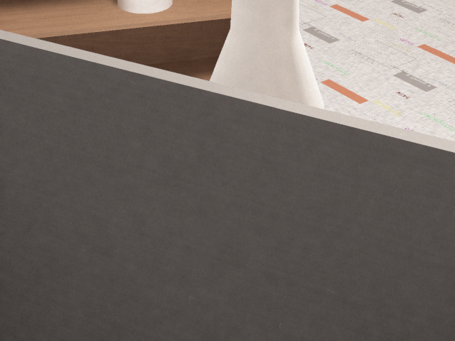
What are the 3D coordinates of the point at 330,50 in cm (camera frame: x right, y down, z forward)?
(27.0, -31.6, 232.4)

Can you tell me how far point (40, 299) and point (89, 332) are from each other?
2.5 centimetres

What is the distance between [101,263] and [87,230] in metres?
0.015

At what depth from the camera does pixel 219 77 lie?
41.5 cm

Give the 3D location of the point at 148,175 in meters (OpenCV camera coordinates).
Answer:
(-0.027, 0.002, 0.299)

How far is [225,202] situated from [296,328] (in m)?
0.051

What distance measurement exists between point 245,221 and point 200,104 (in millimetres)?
42

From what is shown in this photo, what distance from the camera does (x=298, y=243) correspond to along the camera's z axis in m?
0.282

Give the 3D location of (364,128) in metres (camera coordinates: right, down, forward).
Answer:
(0.039, -0.012, 0.250)

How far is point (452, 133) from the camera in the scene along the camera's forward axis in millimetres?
1964

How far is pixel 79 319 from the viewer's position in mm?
357

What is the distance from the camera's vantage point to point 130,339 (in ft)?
1.143

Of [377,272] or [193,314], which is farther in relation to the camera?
[193,314]

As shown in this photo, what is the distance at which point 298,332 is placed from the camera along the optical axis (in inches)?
11.89

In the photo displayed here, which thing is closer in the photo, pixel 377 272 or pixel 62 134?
pixel 377 272

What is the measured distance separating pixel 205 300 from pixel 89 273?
0.052 meters

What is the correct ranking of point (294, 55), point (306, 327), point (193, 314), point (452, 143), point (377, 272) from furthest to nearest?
point (294, 55)
point (193, 314)
point (306, 327)
point (377, 272)
point (452, 143)

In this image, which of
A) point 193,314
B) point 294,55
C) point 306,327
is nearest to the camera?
point 306,327

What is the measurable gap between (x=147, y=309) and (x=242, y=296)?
0.151 feet

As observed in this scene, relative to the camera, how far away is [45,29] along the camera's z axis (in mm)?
1318

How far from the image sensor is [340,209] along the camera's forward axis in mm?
267

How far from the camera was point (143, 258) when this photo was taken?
0.321m

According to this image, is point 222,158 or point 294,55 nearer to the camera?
point 222,158
